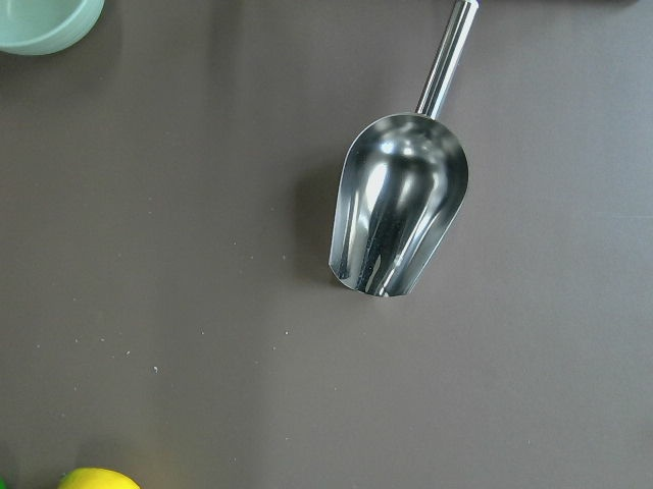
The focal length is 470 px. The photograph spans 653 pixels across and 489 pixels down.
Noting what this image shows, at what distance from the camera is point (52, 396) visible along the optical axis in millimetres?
392

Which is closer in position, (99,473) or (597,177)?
(99,473)

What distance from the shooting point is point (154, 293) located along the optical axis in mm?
397

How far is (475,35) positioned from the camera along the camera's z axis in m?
0.407

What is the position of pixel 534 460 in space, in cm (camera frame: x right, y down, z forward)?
(16.8, 17.8, 38.3)

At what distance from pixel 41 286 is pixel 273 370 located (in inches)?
8.24

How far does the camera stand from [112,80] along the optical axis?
409mm

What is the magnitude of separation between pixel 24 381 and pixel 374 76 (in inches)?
15.44

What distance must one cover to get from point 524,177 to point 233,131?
251 mm

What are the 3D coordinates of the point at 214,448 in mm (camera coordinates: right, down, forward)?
(-93, 170, 388)

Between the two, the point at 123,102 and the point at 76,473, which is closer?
the point at 76,473

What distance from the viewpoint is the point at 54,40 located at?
36.5 cm

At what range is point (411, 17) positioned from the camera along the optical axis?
40.9 centimetres

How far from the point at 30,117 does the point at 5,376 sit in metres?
0.222

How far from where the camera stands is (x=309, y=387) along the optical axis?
390 mm

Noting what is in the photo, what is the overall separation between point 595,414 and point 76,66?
1.734 ft

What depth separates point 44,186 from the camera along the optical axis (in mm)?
404

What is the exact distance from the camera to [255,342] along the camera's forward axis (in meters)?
0.393

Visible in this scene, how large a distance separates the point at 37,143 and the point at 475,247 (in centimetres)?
38.6

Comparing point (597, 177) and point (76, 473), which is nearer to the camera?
point (76, 473)

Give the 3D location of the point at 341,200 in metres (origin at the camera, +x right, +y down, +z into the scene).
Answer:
(0.011, -0.034, 0.371)
